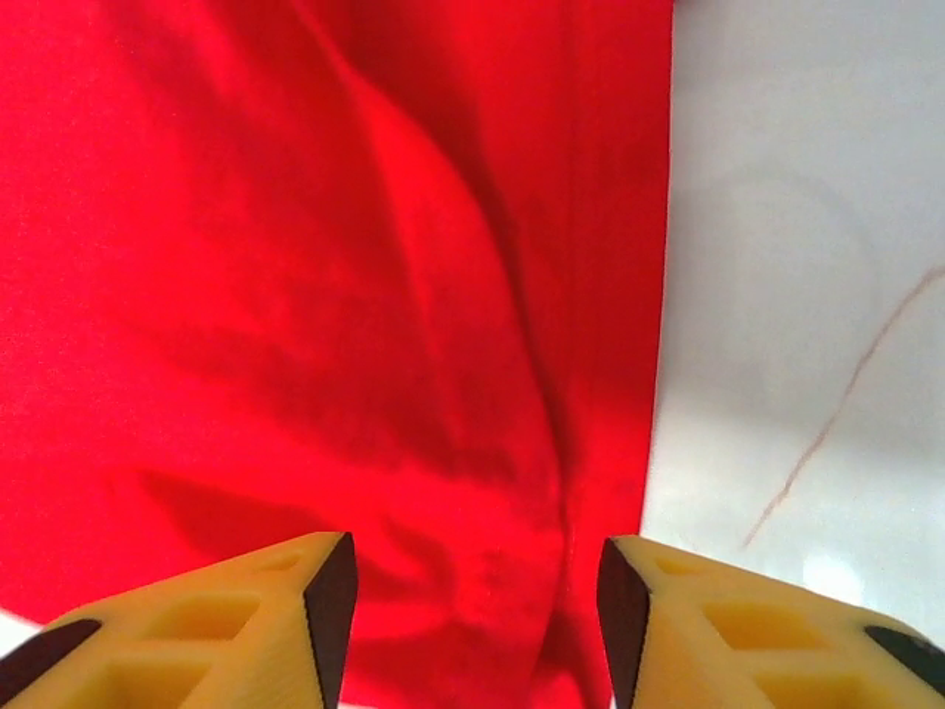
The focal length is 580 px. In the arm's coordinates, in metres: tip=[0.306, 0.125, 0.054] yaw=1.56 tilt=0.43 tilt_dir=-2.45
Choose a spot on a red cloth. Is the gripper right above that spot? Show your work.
Red cloth: pixel (332, 247)
Where the gripper would land: (523, 483)
Gap right in the image ≈ -0.044 m
Gap up in the image ≈ 0.052 m
Image right, in the arm's axes = (cos(yaw), sin(yaw)) = (cos(1.56), sin(1.56)) = (0.011, 1.000)
Image up, in the arm's axes = (-sin(yaw), cos(yaw)) = (-1.000, 0.011)
Move = gap right · image right + gap up · image up = -0.044 · (0.011, 1.000) + 0.052 · (-1.000, 0.011) = (-0.052, -0.043) m
Goal = tip + move = (0.306, 0.125) + (-0.052, -0.043) = (0.254, 0.082) m
Length of the move = √((-0.052)² + (-0.043)²) = 0.067 m
Lined up (within 0.02 m)? 0.067 ≥ 0.02, so no
